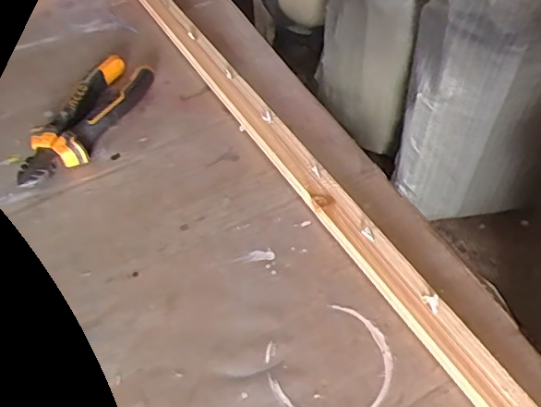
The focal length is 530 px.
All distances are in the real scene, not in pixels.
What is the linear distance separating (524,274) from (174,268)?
112.1 cm

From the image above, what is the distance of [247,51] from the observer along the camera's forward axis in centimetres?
49.8

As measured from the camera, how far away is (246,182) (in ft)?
1.34

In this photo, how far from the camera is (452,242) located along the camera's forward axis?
1253 millimetres

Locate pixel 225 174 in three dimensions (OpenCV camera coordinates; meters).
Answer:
(-0.035, -0.023, 0.414)

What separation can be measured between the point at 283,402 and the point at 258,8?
4.569ft

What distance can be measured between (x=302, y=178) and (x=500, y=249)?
1019 millimetres

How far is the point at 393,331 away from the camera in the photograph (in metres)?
0.33

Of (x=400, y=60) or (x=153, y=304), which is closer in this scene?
(x=153, y=304)

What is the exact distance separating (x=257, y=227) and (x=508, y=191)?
95.8 cm

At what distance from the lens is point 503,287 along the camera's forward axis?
1243 millimetres

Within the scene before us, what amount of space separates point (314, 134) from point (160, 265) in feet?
0.54

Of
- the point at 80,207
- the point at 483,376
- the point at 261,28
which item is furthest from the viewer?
the point at 261,28

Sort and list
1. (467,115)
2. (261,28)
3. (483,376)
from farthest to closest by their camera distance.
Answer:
1. (261,28)
2. (467,115)
3. (483,376)

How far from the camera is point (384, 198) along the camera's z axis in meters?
0.40

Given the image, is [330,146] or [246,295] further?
[330,146]

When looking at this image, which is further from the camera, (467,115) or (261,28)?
(261,28)

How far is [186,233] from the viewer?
382 millimetres

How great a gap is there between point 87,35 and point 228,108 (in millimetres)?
184

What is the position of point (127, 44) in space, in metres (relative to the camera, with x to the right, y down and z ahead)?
(-0.134, -0.148, 0.499)

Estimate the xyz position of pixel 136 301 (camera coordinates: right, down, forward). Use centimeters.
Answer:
(-8.9, 6.4, 35.3)

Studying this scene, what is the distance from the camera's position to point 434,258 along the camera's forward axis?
36.3 centimetres

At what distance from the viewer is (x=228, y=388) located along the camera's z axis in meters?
0.32
